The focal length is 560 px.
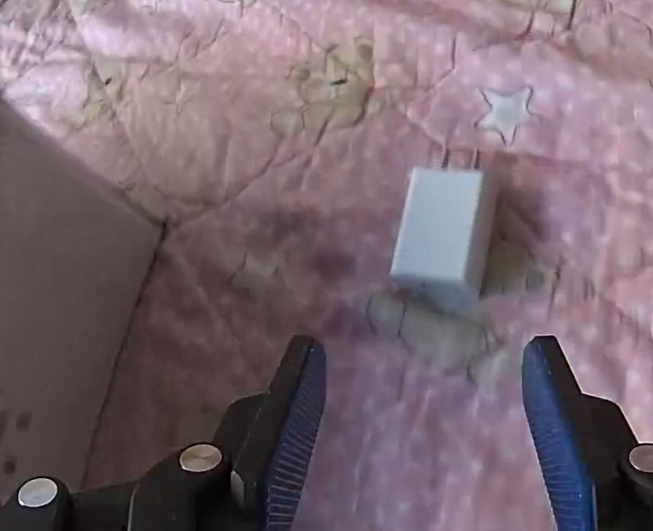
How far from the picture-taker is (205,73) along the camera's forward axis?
305 millimetres

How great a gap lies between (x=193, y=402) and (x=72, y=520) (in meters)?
0.157

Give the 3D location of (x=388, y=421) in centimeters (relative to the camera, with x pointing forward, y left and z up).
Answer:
(19.3, -2.0, -5.6)

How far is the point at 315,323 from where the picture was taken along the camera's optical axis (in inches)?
8.63

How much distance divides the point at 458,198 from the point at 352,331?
2.50 inches

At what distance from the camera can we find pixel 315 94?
0.868ft

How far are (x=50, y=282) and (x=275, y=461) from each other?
0.170 metres

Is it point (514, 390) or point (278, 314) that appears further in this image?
point (278, 314)

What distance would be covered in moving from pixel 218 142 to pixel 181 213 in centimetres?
4.1

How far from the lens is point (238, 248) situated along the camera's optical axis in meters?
0.248

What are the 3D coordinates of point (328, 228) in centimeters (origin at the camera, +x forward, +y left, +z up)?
(23.2, -0.1, 1.5)

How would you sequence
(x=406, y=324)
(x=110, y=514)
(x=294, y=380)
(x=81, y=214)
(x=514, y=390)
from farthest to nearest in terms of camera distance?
(x=81, y=214) > (x=406, y=324) > (x=514, y=390) > (x=294, y=380) > (x=110, y=514)

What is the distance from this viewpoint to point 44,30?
418 mm

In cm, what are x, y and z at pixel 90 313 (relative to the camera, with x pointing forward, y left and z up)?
(23.6, 10.6, -2.3)

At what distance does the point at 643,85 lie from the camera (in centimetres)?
19.6

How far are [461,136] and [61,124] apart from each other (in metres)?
0.279

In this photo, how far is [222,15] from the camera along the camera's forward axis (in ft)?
1.055

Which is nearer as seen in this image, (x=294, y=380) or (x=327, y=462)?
(x=294, y=380)

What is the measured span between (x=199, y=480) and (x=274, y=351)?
5.74 inches

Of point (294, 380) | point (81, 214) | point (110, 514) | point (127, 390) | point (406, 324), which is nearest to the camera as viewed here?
point (110, 514)

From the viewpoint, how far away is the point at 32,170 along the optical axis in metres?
0.197

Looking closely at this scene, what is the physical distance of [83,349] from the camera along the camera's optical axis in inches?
9.19

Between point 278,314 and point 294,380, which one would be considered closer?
point 294,380
